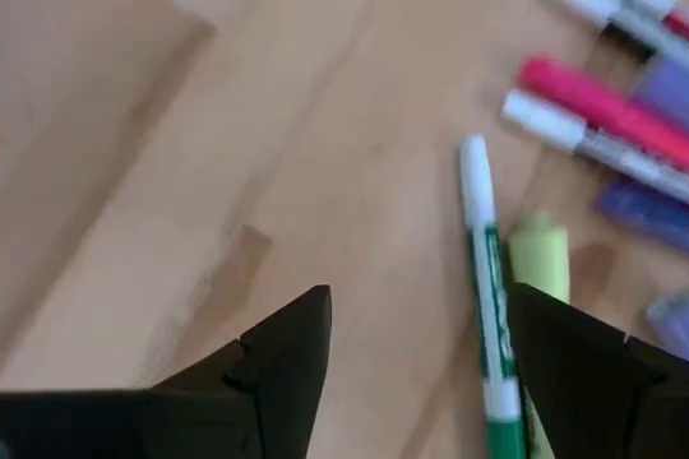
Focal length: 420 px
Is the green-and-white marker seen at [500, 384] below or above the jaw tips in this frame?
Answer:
below
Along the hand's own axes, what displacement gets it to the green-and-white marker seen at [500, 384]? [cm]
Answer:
right 2.4 cm, down 3.3 cm, forward 0.6 cm
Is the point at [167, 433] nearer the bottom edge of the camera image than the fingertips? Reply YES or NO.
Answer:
YES
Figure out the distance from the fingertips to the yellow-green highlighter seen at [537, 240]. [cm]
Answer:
approx. 4.5 cm
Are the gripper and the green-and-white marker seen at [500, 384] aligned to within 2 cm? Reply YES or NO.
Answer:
NO
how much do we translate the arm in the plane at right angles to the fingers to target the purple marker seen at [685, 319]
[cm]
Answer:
right 8.0 cm, down 1.3 cm
